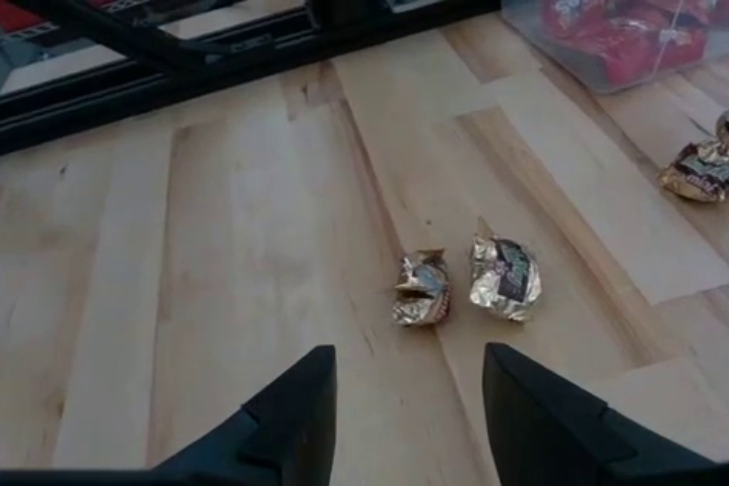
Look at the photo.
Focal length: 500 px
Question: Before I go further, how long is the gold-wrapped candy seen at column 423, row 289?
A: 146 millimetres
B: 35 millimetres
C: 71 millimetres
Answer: B

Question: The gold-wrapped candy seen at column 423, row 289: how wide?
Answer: 25 millimetres

